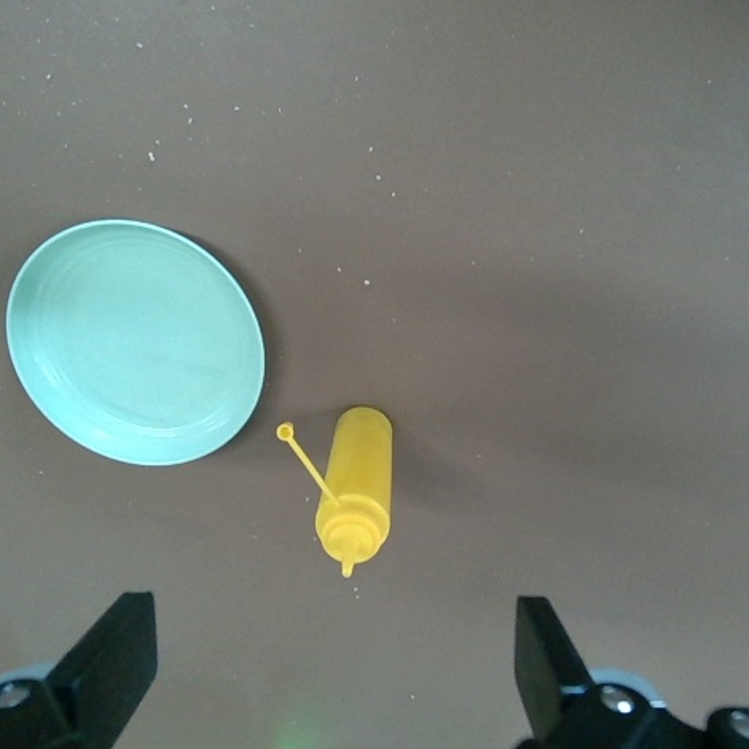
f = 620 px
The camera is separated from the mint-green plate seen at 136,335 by 0.491 m.
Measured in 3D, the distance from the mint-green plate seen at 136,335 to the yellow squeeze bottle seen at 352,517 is 0.245 m.
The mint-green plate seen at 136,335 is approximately 0.198 m in width.
